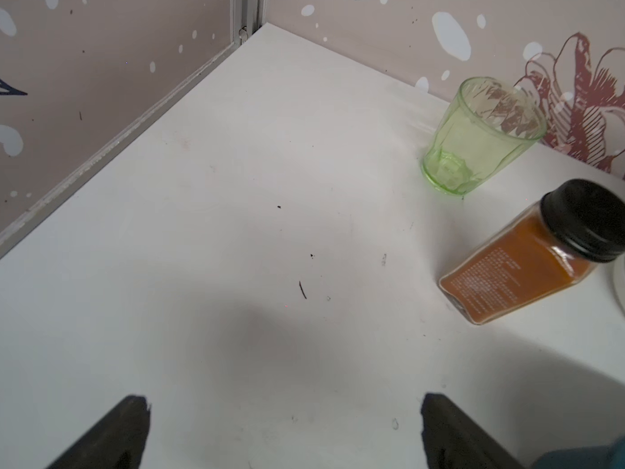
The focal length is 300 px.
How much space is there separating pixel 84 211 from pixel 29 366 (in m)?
0.105

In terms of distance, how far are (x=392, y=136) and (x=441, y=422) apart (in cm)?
30.1

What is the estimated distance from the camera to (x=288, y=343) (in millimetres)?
203

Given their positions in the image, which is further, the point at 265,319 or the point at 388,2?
the point at 388,2

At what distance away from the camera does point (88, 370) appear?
16.8cm

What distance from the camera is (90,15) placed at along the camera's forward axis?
0.239m

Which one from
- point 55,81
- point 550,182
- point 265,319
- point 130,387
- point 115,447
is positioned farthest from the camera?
point 550,182

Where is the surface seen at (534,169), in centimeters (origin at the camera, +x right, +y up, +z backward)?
(25.2, 7.0, -36.8)

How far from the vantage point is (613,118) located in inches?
15.86

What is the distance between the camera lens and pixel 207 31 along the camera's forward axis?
38.4 cm

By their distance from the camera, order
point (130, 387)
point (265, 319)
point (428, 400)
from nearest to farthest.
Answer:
point (428, 400) < point (130, 387) < point (265, 319)

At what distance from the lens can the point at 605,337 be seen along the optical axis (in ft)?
0.879

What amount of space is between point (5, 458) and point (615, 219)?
33.7 centimetres

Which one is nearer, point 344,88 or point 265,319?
point 265,319

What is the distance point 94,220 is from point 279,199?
5.72 inches

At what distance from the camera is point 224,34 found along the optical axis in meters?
0.424

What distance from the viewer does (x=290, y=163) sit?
0.288 meters

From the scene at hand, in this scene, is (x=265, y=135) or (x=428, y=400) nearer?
(x=428, y=400)

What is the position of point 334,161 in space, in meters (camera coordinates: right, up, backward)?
(0.020, 0.068, -0.303)

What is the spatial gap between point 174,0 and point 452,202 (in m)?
0.355

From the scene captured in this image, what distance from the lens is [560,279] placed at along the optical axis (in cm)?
18.2

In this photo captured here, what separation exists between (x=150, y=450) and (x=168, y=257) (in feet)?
0.369

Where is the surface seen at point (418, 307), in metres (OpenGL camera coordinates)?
(0.081, -0.053, -0.241)
